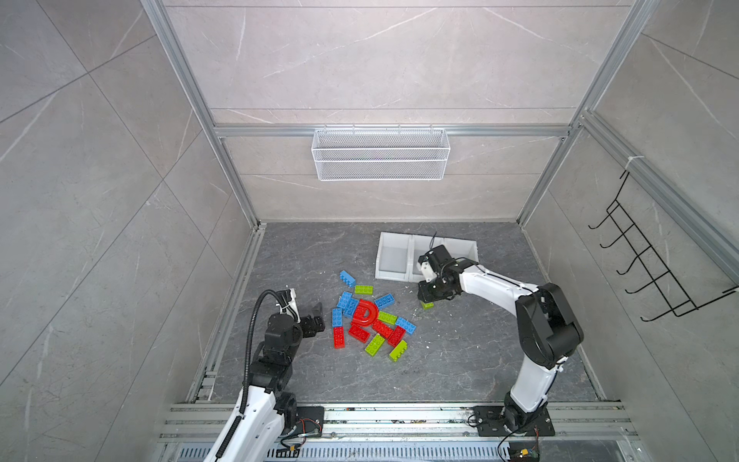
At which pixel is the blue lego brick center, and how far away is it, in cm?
(385, 301), 96.5 cm
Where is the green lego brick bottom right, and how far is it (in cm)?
(398, 350), 84.8 cm
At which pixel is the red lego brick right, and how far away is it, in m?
(397, 334), 0.896 m
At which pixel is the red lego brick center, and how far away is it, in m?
(382, 328), 0.902 m
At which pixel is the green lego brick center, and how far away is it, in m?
(385, 317), 0.937 m
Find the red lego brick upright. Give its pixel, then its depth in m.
(339, 334), 0.889 m
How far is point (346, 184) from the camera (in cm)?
112.4
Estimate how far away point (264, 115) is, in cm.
90.9
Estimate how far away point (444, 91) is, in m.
0.86
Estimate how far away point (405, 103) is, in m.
0.88
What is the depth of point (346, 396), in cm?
79.7
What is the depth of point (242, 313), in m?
0.96
